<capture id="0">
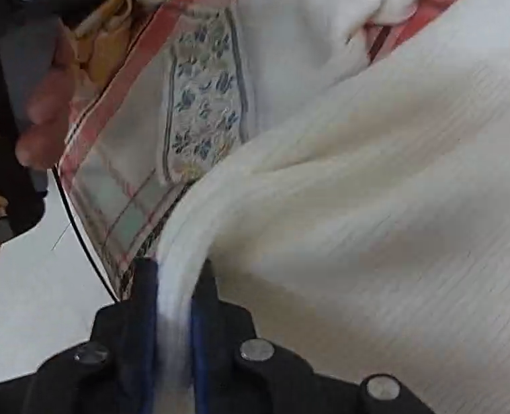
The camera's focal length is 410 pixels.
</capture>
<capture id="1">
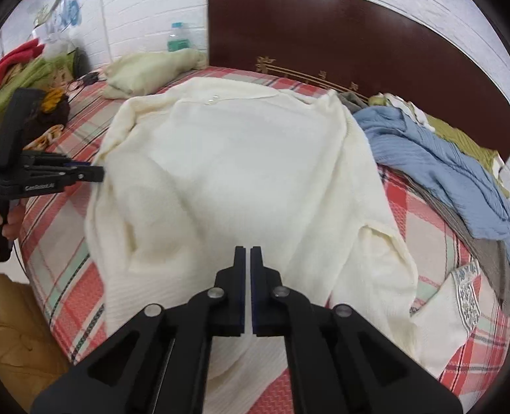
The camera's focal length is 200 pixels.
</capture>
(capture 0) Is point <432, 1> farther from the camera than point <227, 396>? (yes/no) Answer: Yes.
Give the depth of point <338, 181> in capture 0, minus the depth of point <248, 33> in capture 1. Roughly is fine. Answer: -7 inches.
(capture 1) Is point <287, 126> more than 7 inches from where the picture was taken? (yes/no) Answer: Yes.
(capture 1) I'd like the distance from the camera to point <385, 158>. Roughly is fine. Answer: Approximately 9 inches.
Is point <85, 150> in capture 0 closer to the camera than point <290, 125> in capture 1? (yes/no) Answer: No.
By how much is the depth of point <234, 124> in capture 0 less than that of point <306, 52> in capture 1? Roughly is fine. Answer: 4 inches.
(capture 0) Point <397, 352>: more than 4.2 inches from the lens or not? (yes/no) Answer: Yes.
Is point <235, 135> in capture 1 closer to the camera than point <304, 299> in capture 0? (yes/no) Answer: No.
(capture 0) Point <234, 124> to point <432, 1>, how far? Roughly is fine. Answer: Approximately 5 inches.
